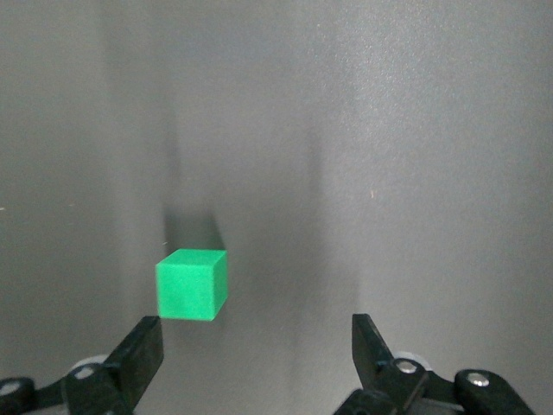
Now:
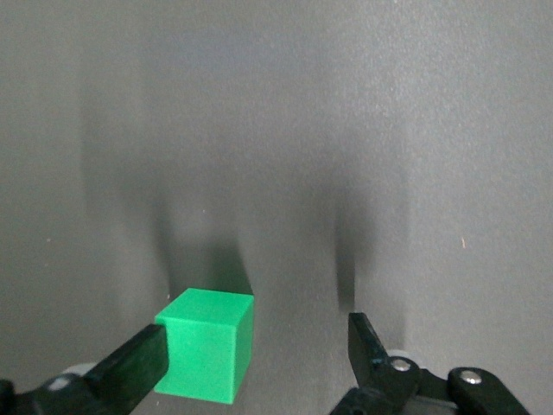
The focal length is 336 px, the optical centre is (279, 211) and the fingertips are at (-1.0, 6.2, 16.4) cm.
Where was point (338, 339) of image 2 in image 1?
[298, 284]
